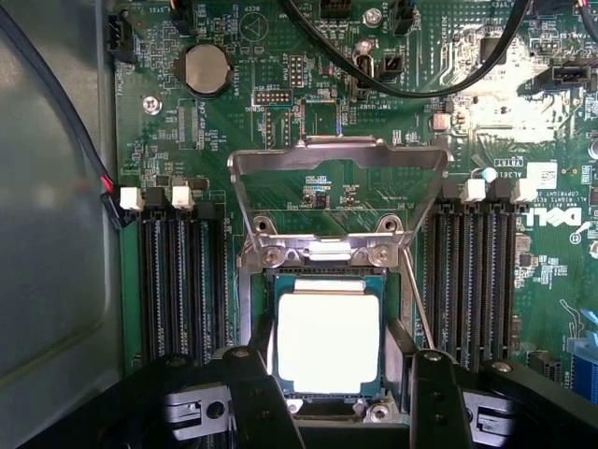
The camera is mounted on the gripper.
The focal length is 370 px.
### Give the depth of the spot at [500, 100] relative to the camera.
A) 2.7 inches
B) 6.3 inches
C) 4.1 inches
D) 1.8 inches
B

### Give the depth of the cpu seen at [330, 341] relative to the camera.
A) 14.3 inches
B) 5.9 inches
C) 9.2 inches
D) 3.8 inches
B

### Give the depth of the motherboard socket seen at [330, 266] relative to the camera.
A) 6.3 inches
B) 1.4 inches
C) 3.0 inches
A

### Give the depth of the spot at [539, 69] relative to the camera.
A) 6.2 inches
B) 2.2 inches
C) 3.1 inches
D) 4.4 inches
A

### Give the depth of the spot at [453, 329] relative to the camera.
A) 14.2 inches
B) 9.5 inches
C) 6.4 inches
C

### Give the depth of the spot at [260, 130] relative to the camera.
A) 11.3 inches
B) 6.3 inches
B

